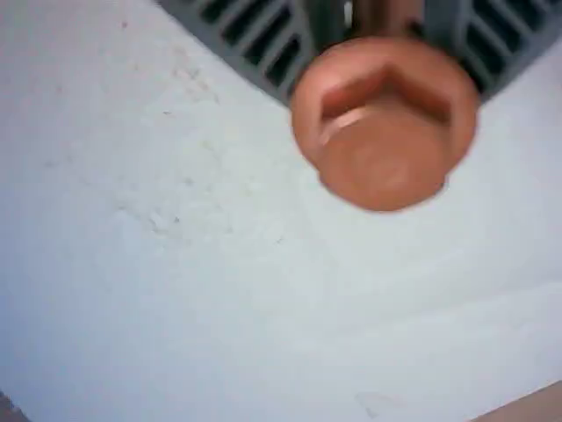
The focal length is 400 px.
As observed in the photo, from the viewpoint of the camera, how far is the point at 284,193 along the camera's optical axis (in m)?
0.282

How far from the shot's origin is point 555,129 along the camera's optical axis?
293mm

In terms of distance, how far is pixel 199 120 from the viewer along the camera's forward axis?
0.296 m

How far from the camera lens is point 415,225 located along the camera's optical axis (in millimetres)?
295

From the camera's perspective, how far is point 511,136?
295mm

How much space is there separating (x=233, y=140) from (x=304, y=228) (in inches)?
3.27

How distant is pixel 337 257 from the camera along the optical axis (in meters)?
0.273

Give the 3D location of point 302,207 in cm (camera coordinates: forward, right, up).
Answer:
(28.0, 2.2, -0.1)

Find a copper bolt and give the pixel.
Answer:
(384, 123)

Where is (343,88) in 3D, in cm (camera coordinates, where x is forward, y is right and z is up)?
(6.6, 1.2, 1.9)

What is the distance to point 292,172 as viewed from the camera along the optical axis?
290mm

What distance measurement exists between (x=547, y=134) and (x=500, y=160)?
38 millimetres

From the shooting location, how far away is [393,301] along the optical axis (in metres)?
0.271

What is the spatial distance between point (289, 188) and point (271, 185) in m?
0.013

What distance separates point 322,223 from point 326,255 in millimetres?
22
